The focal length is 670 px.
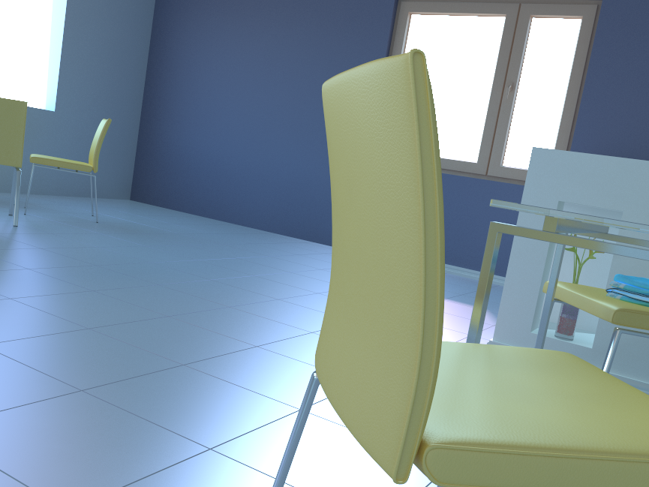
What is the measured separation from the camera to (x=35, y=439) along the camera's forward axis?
125 centimetres

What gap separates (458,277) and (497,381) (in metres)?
4.05

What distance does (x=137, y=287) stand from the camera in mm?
2710

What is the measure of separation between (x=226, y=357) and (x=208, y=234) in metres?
2.95

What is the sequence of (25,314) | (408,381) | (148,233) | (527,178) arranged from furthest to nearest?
(148,233), (527,178), (25,314), (408,381)

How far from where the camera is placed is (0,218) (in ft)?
12.8

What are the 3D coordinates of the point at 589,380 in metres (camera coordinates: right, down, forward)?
(0.35, 0.18, 0.88)

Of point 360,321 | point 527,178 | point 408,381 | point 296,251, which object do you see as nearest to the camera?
point 408,381

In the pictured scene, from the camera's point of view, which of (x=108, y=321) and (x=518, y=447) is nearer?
(x=518, y=447)

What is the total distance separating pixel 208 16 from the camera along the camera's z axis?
598cm

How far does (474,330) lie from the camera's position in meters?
1.13

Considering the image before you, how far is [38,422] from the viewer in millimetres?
1320

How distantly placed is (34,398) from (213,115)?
15.7 feet

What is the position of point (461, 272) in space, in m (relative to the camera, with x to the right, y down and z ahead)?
(1.00, 0.21, 4.86)

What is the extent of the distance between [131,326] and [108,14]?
4.56 meters

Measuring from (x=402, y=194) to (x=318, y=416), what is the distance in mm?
1142

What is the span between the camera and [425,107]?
0.56 meters

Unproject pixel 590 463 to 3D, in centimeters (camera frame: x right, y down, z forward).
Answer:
(25, 20, 62)

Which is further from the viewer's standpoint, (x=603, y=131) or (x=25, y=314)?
(x=603, y=131)

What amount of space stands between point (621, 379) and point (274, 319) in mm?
1253

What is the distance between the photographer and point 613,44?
4.36 m

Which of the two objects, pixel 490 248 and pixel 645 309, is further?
pixel 645 309

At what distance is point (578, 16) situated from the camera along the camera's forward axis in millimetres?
4508
